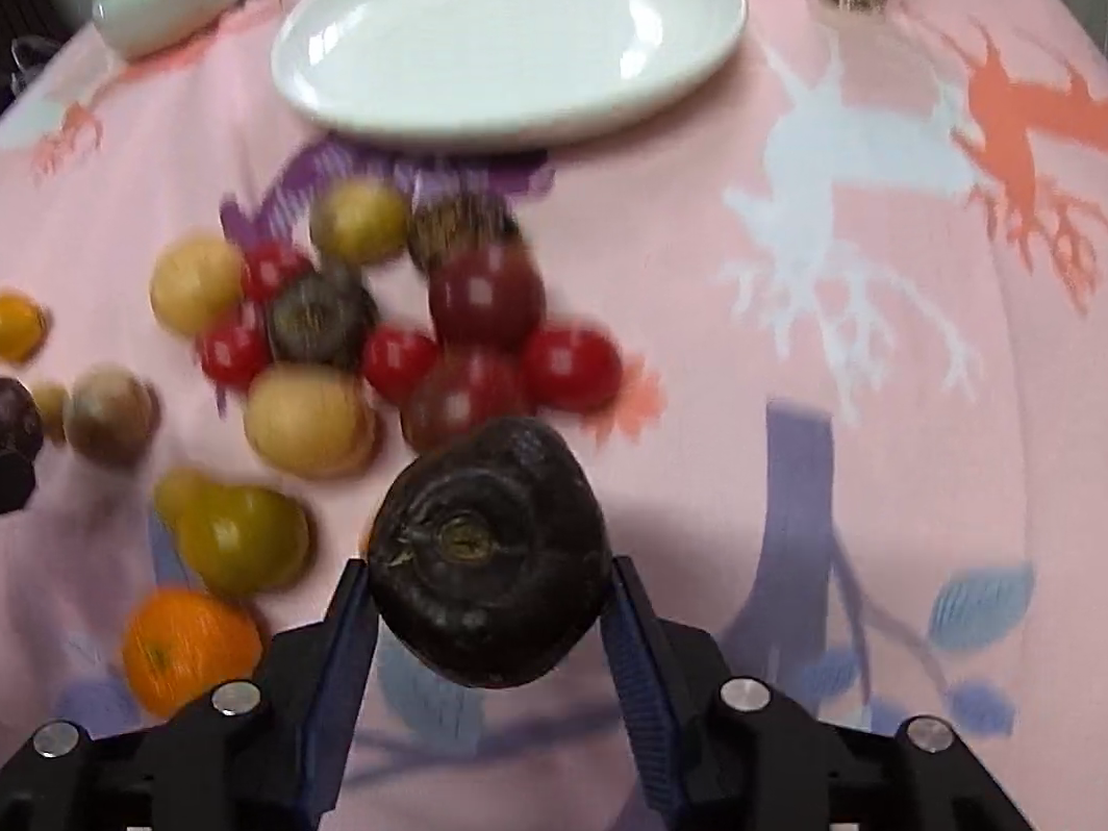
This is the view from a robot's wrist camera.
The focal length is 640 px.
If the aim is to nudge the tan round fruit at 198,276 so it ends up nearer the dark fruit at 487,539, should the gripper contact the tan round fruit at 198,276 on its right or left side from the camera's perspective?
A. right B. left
B
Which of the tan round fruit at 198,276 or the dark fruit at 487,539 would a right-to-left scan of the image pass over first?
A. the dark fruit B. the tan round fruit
A
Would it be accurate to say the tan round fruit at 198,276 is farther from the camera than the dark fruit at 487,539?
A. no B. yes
B
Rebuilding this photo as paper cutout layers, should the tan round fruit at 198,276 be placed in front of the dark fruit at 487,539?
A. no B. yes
A
